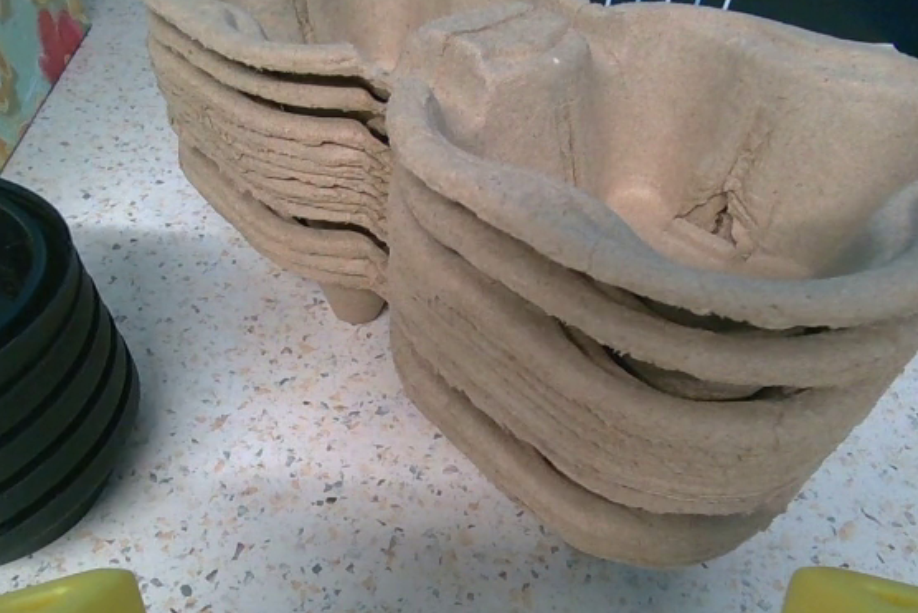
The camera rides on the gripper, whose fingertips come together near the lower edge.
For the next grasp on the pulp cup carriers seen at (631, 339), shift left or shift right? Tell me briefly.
Right.
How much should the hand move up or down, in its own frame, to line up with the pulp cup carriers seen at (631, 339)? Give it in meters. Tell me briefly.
Offset is 0.03 meters up.
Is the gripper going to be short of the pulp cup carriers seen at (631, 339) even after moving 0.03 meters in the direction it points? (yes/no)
no
